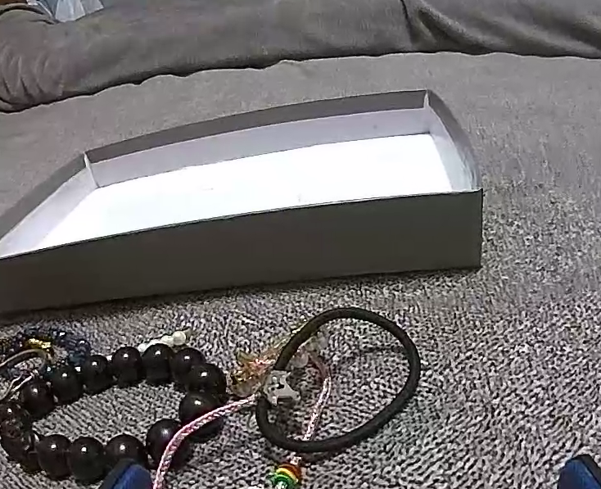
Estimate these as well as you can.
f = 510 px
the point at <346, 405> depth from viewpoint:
0.155 metres.
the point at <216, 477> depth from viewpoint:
0.136 metres.
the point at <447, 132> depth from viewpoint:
0.308 metres.
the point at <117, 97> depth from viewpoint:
0.771 metres.
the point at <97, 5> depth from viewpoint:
1.956 metres.
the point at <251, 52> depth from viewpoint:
0.775 metres.
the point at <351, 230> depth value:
0.211 metres.
